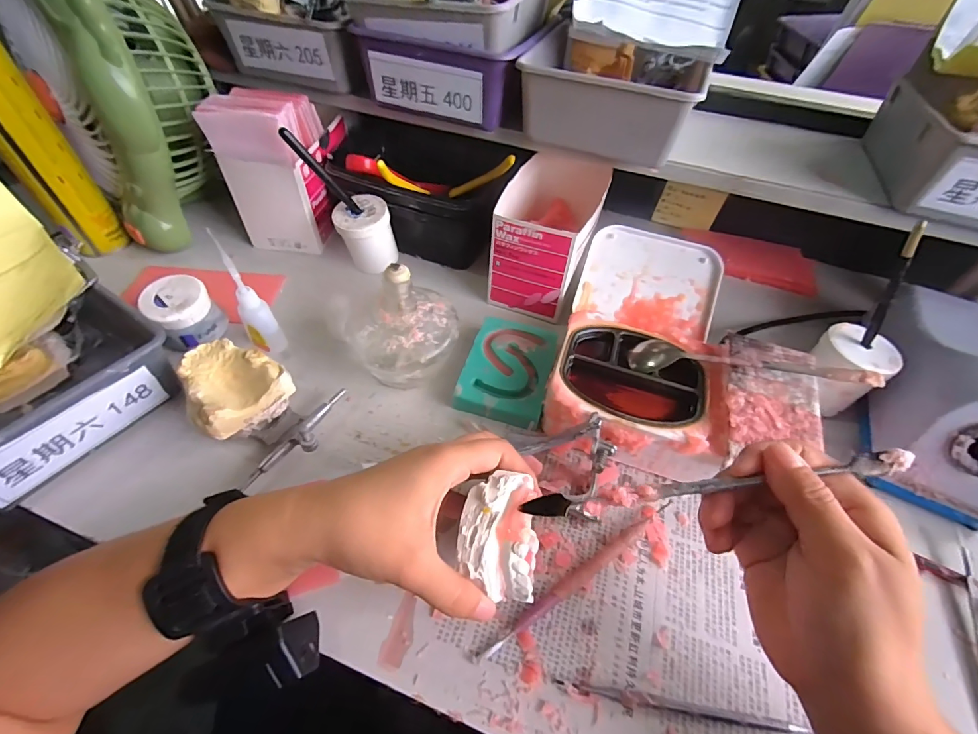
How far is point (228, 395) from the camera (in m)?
0.31
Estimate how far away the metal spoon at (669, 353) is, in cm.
33.5
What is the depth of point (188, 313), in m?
0.35
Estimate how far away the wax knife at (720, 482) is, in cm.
21.6
